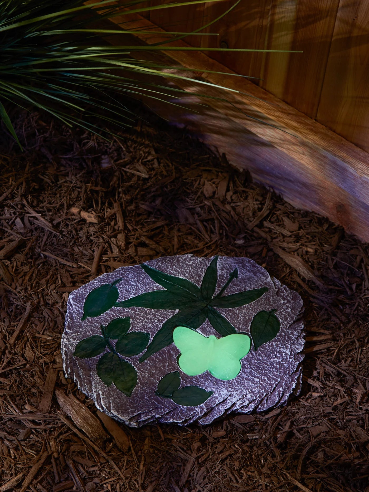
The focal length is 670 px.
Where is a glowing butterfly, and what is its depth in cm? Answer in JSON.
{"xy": [210, 352], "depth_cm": 82.9}
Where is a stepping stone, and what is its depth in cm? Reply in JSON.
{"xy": [183, 341], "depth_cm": 84.1}
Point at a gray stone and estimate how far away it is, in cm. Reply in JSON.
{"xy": [227, 396], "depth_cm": 79.9}
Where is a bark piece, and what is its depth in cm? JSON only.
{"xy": [81, 415], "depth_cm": 79.8}
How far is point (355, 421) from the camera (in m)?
0.799
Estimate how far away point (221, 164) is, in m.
1.061
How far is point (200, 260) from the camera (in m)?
0.929
